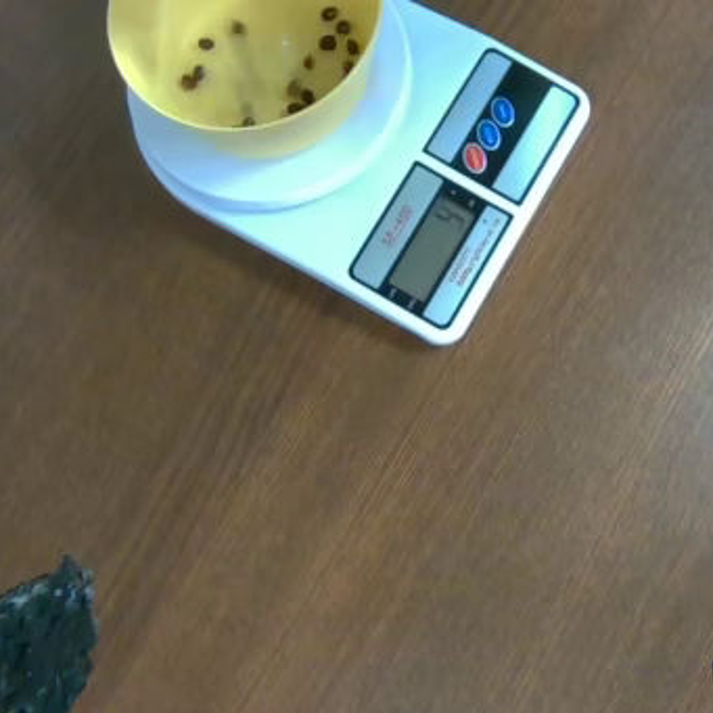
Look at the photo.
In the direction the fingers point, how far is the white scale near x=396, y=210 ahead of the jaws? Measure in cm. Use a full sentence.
Along the tool axis, the white scale near x=396, y=210 sits beyond the tool tip by 26.3 cm.
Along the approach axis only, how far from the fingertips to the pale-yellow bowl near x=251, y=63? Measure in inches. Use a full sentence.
Looking down the gripper's axis, the fingertips are behind the pale-yellow bowl near x=251, y=63 by 11.4 in.
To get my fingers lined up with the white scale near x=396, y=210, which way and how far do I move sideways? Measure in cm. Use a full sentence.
In the left-right direction, the white scale near x=396, y=210 is displaced from the claw by 1.0 cm to the left.
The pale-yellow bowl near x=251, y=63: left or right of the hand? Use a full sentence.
Relative to my fingers, the pale-yellow bowl near x=251, y=63 is on my left.
